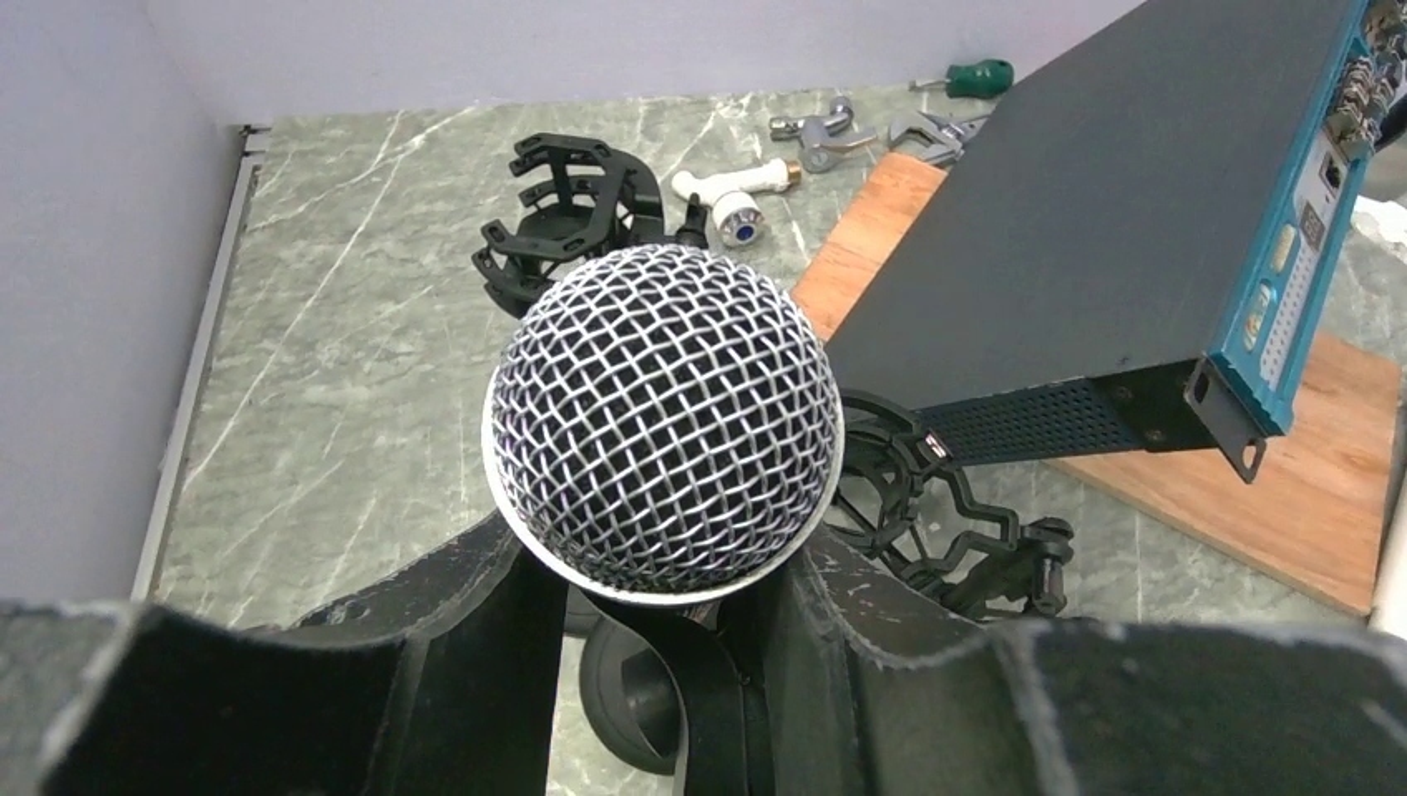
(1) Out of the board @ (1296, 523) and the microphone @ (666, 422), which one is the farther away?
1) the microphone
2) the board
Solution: 2
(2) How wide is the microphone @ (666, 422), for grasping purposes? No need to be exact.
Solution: 5 centimetres
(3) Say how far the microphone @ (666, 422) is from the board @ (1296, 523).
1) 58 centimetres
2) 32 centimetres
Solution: 1
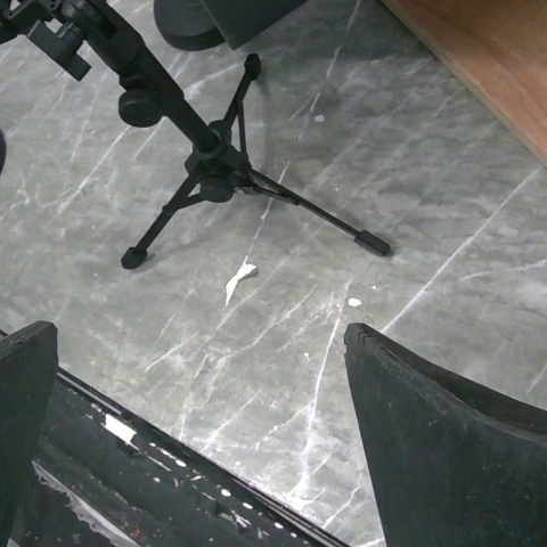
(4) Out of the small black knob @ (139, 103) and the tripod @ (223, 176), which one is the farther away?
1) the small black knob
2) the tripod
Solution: 2
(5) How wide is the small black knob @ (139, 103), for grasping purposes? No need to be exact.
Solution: 2 centimetres
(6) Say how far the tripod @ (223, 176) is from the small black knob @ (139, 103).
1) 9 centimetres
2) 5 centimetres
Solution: 1
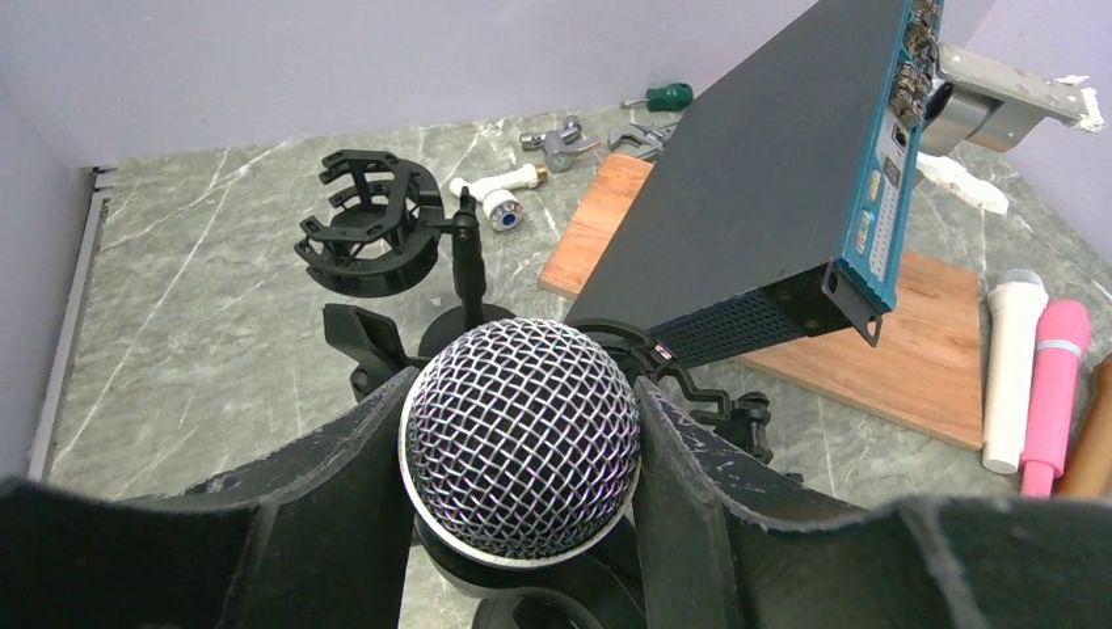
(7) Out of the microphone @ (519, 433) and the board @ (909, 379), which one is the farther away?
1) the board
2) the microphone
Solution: 1
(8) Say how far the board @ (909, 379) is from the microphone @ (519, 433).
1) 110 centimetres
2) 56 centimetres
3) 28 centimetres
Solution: 2
